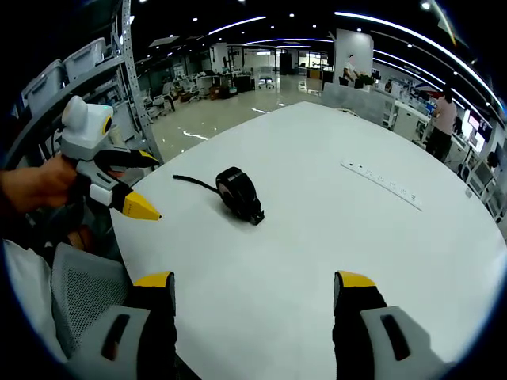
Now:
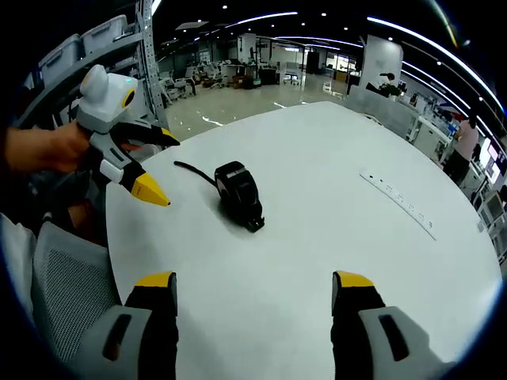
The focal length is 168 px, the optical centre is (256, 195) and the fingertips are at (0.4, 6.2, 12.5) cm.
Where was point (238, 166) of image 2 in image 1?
[236, 171]
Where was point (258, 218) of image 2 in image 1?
[258, 212]
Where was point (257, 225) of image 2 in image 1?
[258, 218]
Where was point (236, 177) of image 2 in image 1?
[236, 180]
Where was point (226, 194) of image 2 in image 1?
[229, 196]
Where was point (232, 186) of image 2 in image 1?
[234, 188]
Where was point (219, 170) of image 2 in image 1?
[220, 176]
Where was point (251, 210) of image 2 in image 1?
[252, 206]
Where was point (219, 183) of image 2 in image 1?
[221, 187]
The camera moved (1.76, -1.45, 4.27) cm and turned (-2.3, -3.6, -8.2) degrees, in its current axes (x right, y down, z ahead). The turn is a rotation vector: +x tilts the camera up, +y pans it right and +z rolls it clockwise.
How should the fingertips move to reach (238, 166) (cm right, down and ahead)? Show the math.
Same point in image 1: (236, 171)
Lens distortion: small
With the camera's turn undone = (236, 171) rotated by (2.3, 3.6, 8.2) degrees = (251, 162)
Disparity in x = 251 - 238 = 13 px
Pixels from centre = 251 - 256 = -5 px
Depth = (focal length × move right - pixels from centre × move ahead) / disparity = (168 × 1.76 - (-5) × 4.27) / 13 = (295.68 - (-21.35)) / 13 = 317.03 / 13 = 24.4 cm
Right of the camera = (x - centre x) × depth / focal length = (238 - 256) × 24.4 / 168 = -2.6 cm
Down from the camera = (y - centre y) × depth / focal length = (166 - 195) × 24.4 / 168 = -4.2 cm
Offset = (right, down, depth) - fingertips = (-2.6, -4.2, 24.4) - (0.4, 6.2, 12.5) = (-3.0, -10.4, 11.9) cm
Between the fingers? no
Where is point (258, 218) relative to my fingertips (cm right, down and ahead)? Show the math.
Same point in image 1: (258, 212)
Lens distortion: too large to triangulate
Depth by eye ≈ 26.7 cm
Right of the camera ≈ 0.4 cm
Down from the camera ≈ 3.5 cm
Offset = (right, down, depth) - fingertips = (0.4, 3.5, 26.7) - (0.4, 6.2, 12.5) = (0.0, -2.7, 14.2) cm
Between the fingers? no
